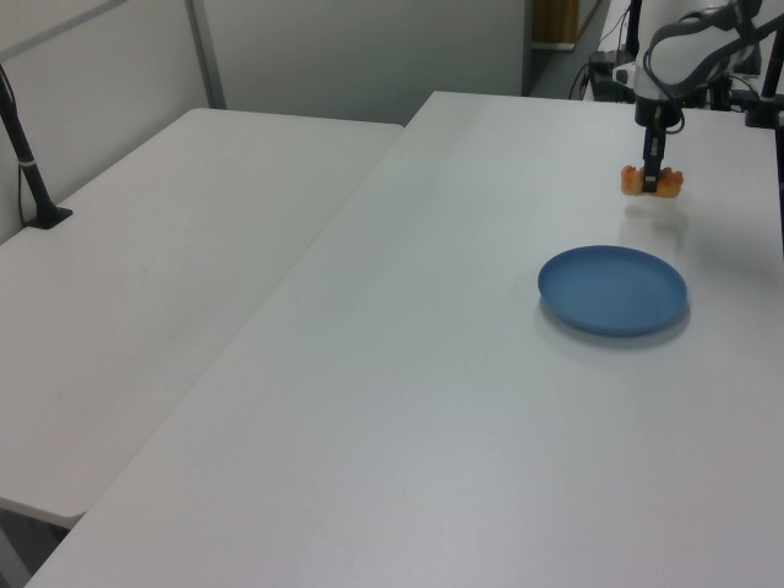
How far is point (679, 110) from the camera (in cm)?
125.3
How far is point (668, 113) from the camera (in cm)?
124.2
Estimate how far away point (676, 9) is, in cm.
113.7
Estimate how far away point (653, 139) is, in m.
1.273
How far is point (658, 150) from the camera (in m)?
1.285
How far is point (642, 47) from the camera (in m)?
1.200
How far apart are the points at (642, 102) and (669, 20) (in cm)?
14.6
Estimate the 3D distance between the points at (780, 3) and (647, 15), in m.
0.243
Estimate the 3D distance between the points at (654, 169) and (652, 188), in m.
0.045
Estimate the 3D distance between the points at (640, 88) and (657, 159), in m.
0.122
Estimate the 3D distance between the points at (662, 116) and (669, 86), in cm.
15.5
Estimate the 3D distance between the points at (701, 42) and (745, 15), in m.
0.066
